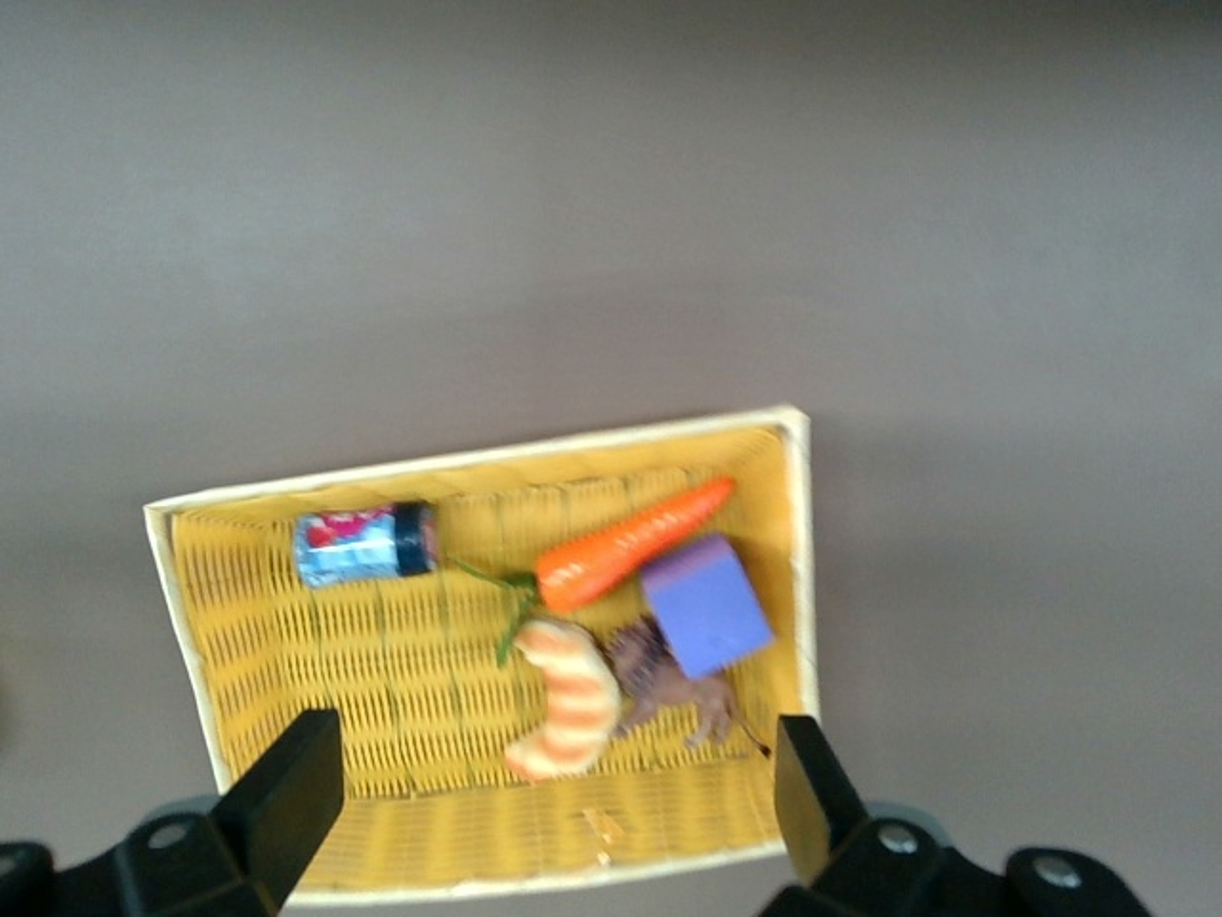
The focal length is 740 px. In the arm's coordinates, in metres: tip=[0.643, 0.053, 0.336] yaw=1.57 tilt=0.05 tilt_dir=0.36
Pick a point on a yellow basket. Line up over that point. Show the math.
Yellow basket: at (440, 822)
Going straight down, the gripper lands at: (584, 476)
Gap right in the image ~ -0.106 m
Gap up in the image ~ -0.245 m
Image right, in the arm's axes = (cos(yaw), sin(yaw)) = (cos(1.57), sin(1.57)) = (0.001, 1.000)
Image up, in the arm's axes = (-sin(yaw), cos(yaw)) = (-1.000, 0.001)
Move = gap right * image right + gap up * image up = -0.106 * (0.001, 1.000) + (-0.245) * (-1.000, 0.001) = (0.245, -0.106) m
New position = tip + move = (0.643, 0.053) + (0.245, -0.106) = (0.888, -0.053) m
Distance to move = sqrt(0.245**2 + (-0.106)**2) = 0.267 m
Lined up to begin with (within 0.02 m)? 0.267 >= 0.02, so no
